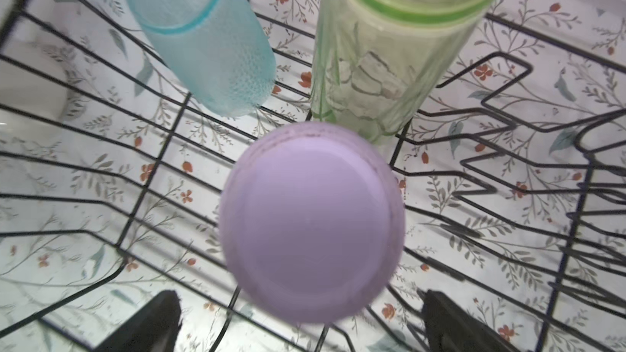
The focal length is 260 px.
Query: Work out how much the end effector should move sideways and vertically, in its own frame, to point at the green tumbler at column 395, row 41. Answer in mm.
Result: right 34mm and up 82mm
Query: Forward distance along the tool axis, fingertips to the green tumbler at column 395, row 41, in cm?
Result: about 3.5cm
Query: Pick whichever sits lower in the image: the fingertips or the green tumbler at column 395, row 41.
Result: the fingertips
